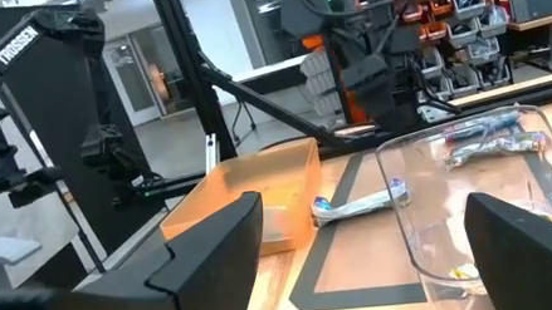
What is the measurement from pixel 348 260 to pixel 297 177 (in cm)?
29.3

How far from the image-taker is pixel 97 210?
115.26 inches

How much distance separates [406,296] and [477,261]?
11.27 inches

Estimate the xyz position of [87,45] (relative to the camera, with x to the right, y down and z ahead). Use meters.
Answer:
(-0.375, -0.221, 0.857)

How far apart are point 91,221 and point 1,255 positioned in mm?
1560

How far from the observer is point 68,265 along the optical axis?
8.677 feet

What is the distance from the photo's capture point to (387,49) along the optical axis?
50.7 cm

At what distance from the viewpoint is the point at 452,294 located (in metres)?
0.332

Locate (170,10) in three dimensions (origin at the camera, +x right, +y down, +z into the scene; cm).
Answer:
(-18.8, -26.2, 75.0)

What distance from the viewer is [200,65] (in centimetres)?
77.5

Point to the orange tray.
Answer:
(287,202)

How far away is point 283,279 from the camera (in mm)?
453

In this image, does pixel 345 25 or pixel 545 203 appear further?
pixel 345 25

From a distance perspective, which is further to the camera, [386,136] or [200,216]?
[386,136]

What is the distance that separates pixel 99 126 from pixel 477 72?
2.031 meters

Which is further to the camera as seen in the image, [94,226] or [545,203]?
[94,226]

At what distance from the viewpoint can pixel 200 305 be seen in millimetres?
69

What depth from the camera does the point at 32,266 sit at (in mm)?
2427

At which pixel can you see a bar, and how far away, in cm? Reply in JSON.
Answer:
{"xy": [360, 206], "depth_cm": 50.6}

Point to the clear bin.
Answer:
[426, 224]
